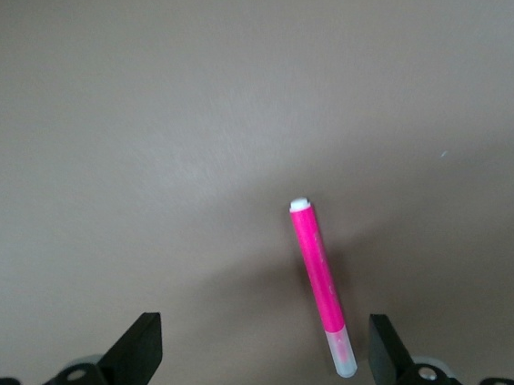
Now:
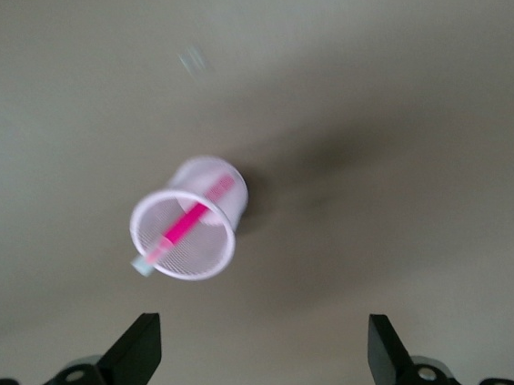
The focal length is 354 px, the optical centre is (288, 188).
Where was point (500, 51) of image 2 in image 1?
[215, 317]
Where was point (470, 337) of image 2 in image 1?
out of view
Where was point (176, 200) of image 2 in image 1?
out of view
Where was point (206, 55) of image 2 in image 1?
out of view
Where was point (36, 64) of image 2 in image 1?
out of view
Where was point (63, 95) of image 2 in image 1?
out of view
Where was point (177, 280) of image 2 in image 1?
out of view
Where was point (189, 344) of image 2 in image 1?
out of view
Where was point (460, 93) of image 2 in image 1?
[179, 366]
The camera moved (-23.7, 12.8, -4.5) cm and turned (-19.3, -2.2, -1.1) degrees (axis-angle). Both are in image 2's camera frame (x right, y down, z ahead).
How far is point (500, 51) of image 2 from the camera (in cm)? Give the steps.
In image 1: (215, 317)
Lens distortion: small
With the camera's turn undone = (215, 317) rotated by (19.3, 2.2, 1.1) degrees = (232, 191)
Shift in x = 232 - 500 = -268 px
Pixels from centre = 232 - 288 = -56 px
Depth = (focal length × move right - pixels from centre × move ahead) / shift = (354 × (-23.7) - (-56) × (-4.5)) / (-268) = (-8389.8 - 252) / (-268) = -8641.8 / (-268) = 32.2 cm
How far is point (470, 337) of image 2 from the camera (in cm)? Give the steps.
In image 1: out of view, so can't triangulate
Depth ≈ 47.0 cm
